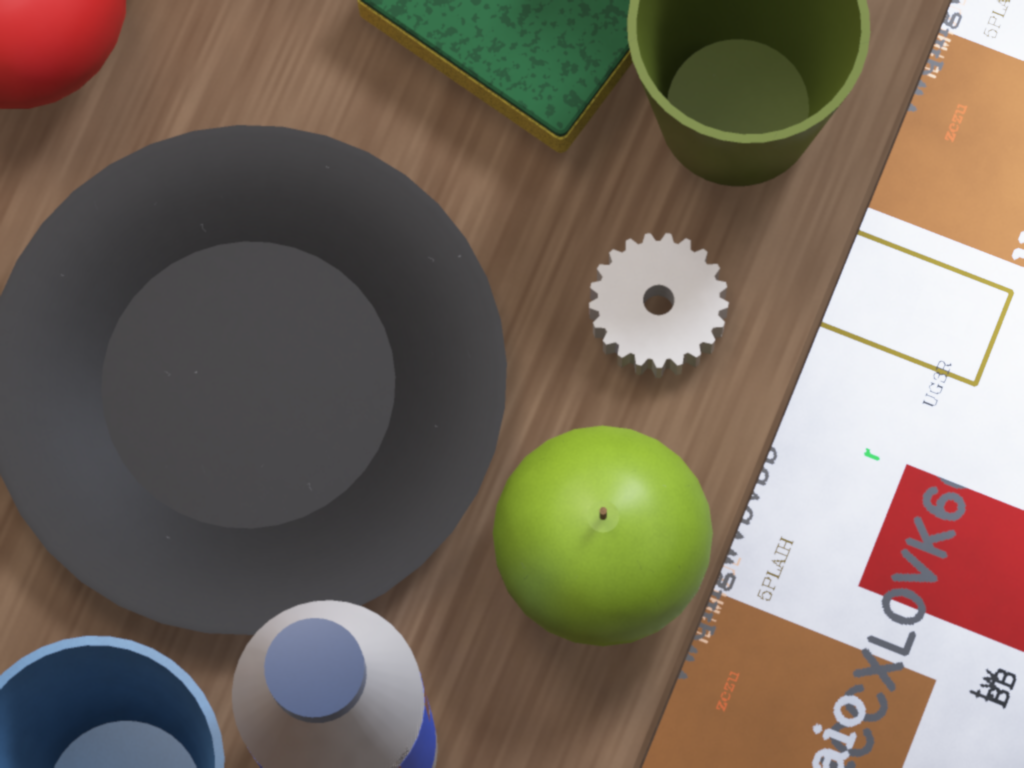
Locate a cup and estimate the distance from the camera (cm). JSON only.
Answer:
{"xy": [746, 78], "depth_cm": 135.4}

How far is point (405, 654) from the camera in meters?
1.18

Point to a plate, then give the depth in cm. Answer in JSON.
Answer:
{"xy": [247, 377], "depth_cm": 133.3}

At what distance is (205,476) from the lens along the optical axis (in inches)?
52.17

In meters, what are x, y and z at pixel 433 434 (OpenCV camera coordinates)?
(-0.027, 0.018, 1.320)

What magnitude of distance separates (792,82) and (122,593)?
0.30 meters

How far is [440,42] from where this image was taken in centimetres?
133.5

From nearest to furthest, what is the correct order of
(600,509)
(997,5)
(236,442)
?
(600,509)
(236,442)
(997,5)

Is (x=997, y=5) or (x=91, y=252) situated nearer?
(x=91, y=252)

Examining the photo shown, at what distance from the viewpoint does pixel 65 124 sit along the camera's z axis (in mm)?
1359

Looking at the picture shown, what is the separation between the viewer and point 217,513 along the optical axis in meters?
1.32

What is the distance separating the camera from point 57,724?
128.2 cm

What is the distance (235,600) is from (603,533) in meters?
0.14

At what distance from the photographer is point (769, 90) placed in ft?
4.44

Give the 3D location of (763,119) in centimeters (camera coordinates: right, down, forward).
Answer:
(9.0, -9.5, 135.1)

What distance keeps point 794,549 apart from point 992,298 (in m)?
0.18

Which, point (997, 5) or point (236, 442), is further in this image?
point (997, 5)

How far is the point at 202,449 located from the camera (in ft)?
4.36
